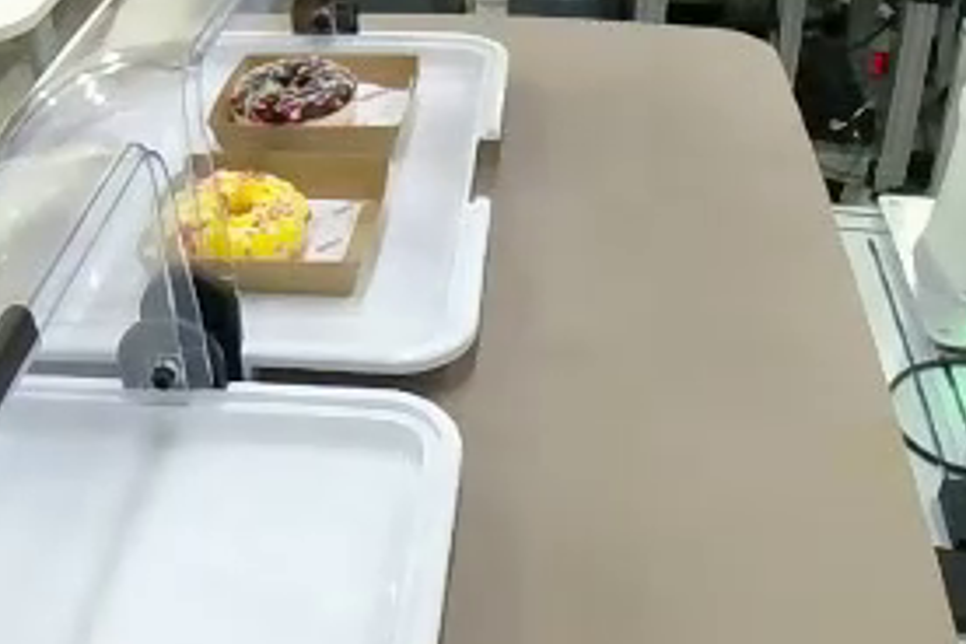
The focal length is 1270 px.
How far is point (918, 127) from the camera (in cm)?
257.3
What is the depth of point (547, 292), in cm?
76.9
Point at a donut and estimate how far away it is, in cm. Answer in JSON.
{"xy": [281, 92], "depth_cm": 88.8}
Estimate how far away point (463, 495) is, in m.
0.64
